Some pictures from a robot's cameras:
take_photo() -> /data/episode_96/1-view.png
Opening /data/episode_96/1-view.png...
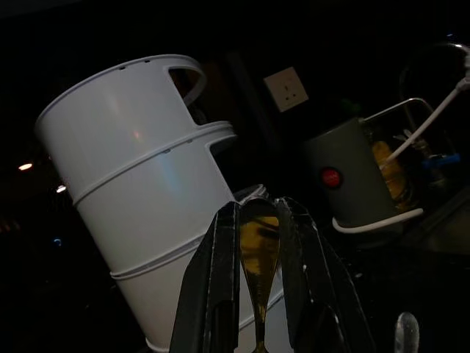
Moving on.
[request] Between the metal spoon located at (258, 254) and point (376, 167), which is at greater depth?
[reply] point (376, 167)
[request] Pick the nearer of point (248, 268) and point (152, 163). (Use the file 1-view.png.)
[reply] point (248, 268)
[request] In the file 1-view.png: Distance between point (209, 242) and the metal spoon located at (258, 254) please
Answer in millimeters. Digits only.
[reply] 27
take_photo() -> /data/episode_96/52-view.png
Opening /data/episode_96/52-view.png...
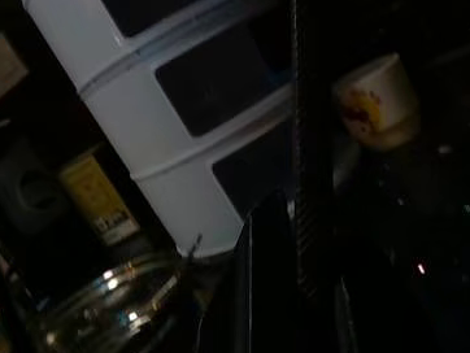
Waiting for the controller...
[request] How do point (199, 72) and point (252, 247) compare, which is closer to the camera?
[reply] point (252, 247)
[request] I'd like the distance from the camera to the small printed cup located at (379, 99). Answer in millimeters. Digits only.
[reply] 529
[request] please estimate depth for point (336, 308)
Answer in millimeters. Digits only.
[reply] 75
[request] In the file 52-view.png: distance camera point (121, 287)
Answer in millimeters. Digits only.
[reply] 444
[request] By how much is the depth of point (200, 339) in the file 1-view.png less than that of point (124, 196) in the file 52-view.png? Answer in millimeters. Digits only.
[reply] 774
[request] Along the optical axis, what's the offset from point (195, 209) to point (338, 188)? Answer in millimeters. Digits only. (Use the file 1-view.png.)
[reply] 249
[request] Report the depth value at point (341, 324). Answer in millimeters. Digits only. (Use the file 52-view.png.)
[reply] 74
